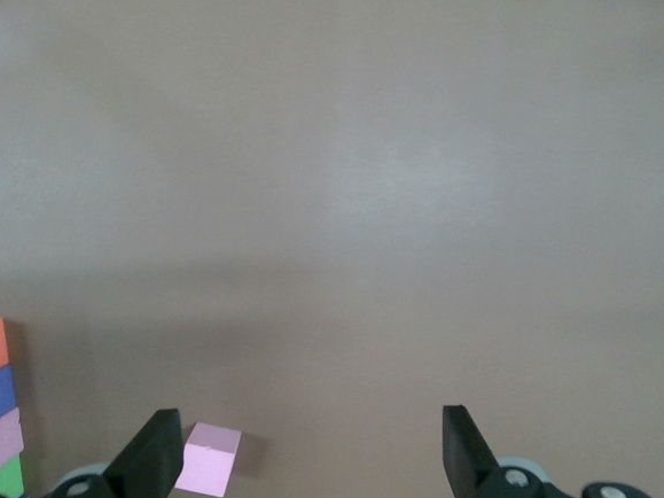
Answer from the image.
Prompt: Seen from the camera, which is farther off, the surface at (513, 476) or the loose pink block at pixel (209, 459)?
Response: the loose pink block at pixel (209, 459)

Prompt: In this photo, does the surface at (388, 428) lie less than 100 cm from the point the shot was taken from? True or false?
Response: true

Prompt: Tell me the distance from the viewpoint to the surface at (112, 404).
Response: 61.2 cm

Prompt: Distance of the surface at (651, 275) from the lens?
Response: 60.3 cm

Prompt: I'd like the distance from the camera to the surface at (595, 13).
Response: 57.2 cm

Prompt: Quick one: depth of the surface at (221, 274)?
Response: 59.8 cm

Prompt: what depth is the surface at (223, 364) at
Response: 60.8 cm

